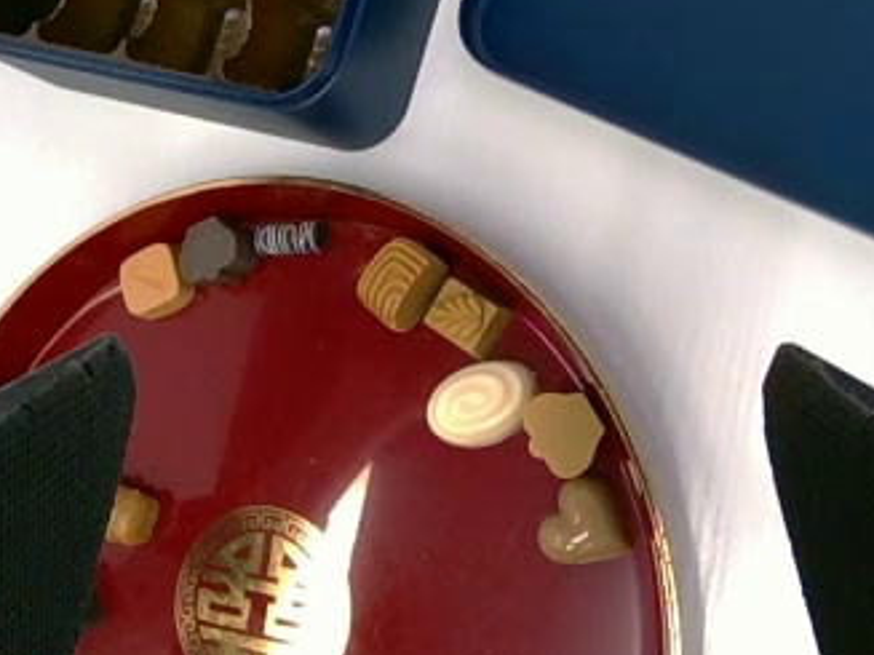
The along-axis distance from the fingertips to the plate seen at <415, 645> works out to four centimetres.
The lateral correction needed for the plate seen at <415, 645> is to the left.
